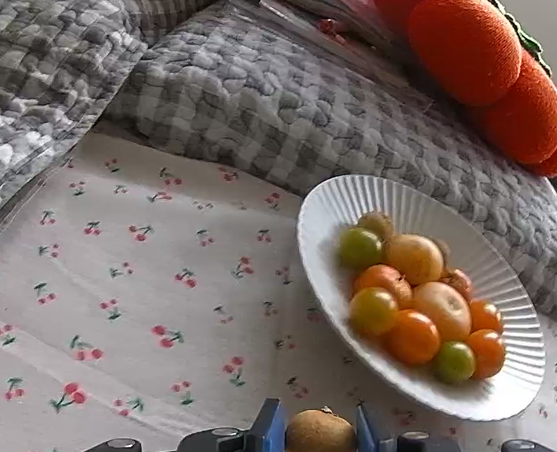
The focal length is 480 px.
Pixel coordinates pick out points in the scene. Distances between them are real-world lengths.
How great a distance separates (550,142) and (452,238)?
207 mm

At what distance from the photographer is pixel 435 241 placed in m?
0.361

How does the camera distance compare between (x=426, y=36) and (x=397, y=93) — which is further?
(x=397, y=93)

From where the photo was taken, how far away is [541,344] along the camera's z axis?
31.8 centimetres

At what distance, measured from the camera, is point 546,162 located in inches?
20.54

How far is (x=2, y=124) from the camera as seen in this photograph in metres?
0.262

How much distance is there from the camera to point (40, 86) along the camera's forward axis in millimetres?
296

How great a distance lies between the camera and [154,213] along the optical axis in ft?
1.019

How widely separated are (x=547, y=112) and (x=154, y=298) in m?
0.439

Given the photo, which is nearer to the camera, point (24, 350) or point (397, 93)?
point (24, 350)

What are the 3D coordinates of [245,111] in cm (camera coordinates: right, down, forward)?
(-2.6, -8.9, 36.2)

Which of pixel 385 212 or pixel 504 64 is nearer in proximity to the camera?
pixel 385 212

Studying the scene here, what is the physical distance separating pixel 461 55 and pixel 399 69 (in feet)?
0.347

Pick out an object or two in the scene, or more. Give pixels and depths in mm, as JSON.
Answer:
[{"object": "cherry-print cloth", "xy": [129, 314], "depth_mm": 252}, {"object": "small brown fruit", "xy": [319, 445], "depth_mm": 129}, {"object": "white ribbed plate", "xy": [513, 314], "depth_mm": 344}]

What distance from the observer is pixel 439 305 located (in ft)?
0.961

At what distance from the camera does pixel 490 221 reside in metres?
0.411

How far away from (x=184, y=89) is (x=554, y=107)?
38.8 cm

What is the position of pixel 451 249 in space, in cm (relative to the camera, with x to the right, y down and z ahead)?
(14.4, 1.7, 38.2)
